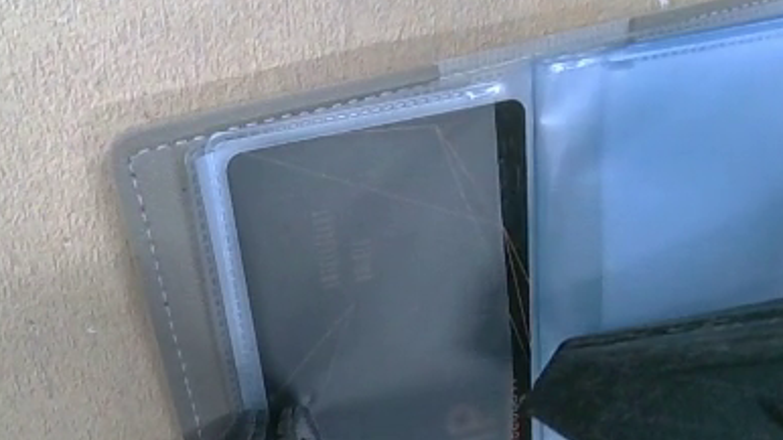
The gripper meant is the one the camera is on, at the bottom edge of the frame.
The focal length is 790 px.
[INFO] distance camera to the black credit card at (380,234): 6 inches.
